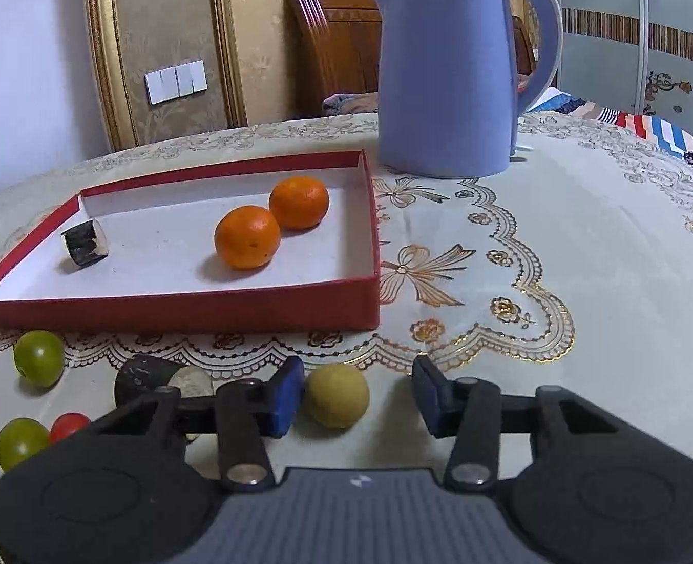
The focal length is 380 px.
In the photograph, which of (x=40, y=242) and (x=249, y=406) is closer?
(x=249, y=406)

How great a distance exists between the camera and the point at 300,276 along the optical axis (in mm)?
241

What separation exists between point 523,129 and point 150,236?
20.58 inches

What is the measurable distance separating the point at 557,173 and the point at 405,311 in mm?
281

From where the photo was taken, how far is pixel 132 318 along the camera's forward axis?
19.4 centimetres

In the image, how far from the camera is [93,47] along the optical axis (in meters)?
0.672

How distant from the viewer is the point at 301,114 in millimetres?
1237

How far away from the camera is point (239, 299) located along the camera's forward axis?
18.2 centimetres

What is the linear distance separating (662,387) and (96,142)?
1.228 meters

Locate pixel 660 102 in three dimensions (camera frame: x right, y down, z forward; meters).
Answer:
(2.651, -1.499, 2.135)

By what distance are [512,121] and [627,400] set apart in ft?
1.054

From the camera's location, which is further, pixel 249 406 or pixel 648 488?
pixel 249 406

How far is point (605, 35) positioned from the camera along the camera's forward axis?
87.28 inches

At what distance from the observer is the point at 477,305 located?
0.669ft

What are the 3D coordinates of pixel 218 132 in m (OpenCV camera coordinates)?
(-0.229, -0.264, 0.615)

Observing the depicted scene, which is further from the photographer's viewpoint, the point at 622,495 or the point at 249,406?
the point at 249,406

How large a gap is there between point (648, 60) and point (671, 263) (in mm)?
3443

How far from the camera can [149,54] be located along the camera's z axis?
0.791 metres

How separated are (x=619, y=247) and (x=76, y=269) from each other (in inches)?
17.72

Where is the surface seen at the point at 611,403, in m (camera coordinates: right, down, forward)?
(0.122, 0.058, 0.140)

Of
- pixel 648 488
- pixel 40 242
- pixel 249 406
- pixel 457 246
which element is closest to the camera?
pixel 648 488

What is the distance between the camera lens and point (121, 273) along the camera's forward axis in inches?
10.43

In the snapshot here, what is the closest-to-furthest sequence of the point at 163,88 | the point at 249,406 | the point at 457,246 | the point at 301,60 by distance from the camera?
the point at 249,406 → the point at 457,246 → the point at 163,88 → the point at 301,60
